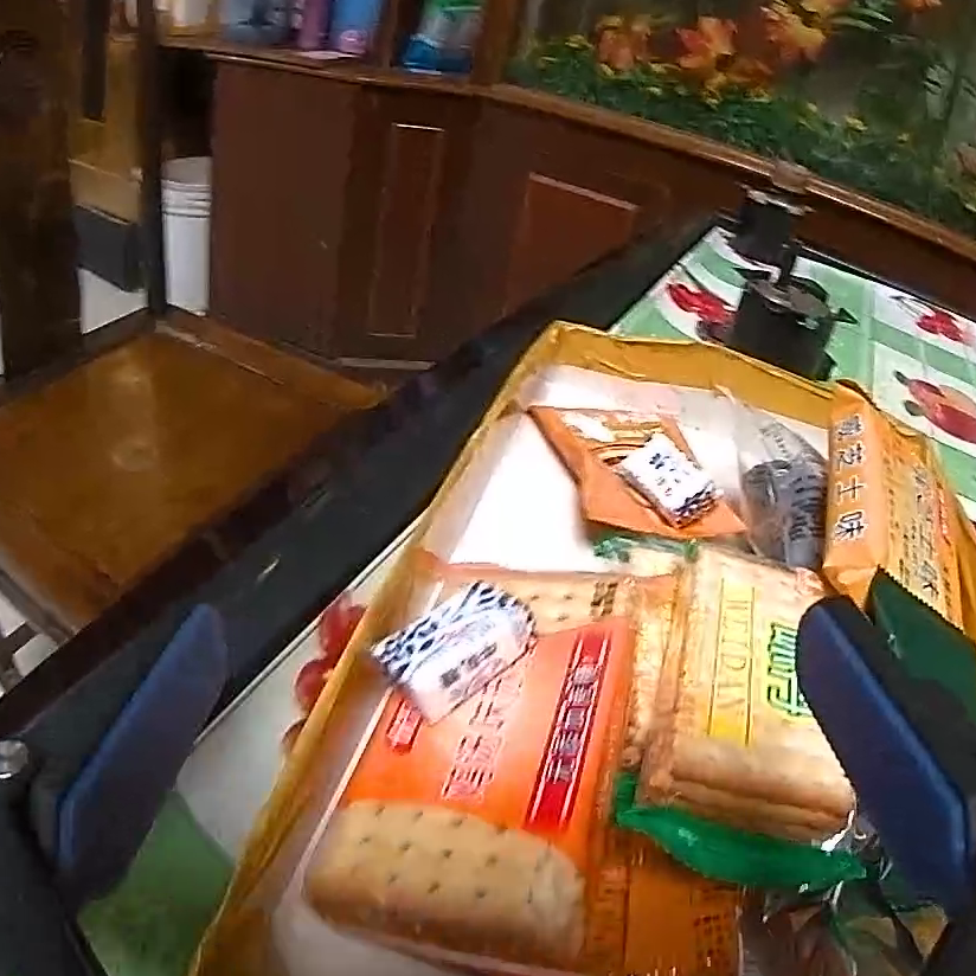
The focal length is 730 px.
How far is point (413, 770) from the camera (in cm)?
14.4
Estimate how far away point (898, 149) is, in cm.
119.9
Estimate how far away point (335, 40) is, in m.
1.44
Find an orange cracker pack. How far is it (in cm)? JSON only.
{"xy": [507, 795], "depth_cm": 13.5}
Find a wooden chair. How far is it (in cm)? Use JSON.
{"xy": [92, 428], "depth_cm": 65.5}
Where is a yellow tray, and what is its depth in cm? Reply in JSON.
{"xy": [554, 357], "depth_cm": 32.6}
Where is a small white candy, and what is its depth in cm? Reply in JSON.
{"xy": [454, 647], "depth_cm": 15.8}
